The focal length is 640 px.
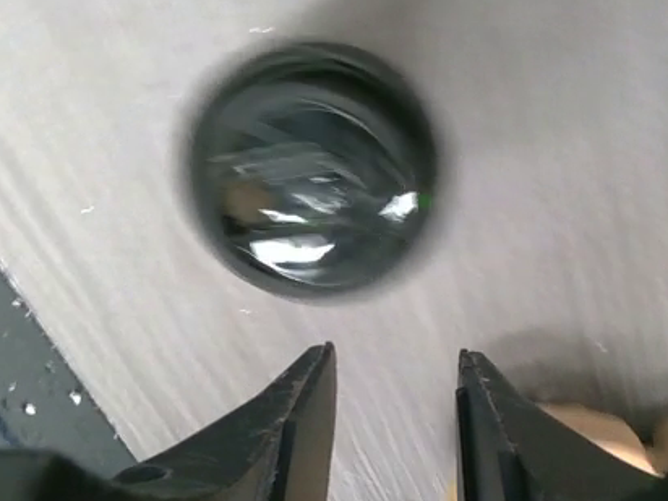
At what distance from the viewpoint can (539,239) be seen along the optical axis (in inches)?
12.88

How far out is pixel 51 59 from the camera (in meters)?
0.30

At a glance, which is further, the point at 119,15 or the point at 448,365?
the point at 448,365

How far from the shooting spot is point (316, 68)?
0.20 meters

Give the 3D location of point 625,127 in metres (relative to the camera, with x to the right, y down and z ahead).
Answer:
(0.142, -0.061, 0.299)

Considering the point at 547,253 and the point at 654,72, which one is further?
the point at 547,253

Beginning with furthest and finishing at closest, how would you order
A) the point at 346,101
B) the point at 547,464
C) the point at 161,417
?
1. the point at 161,417
2. the point at 346,101
3. the point at 547,464

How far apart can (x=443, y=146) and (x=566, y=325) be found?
12.9 centimetres

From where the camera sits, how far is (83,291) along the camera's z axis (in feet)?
1.15

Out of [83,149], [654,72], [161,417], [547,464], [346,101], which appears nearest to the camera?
[547,464]

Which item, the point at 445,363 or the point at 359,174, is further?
the point at 445,363

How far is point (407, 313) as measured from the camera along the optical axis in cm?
35.0

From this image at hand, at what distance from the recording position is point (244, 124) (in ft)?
0.64

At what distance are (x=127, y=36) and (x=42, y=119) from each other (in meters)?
0.06

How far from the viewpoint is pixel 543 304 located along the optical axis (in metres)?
0.34

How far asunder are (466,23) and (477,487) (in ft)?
0.75

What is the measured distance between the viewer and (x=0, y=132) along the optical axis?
31.6 centimetres

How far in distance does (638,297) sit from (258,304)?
0.21m

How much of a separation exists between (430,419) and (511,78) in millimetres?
206

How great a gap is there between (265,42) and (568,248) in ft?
0.60

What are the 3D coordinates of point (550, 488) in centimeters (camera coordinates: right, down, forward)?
(2.2, 2.5, 6.3)

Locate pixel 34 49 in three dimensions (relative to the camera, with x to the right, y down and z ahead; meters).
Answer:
(-0.130, -0.088, 0.299)

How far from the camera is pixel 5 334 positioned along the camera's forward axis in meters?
0.36
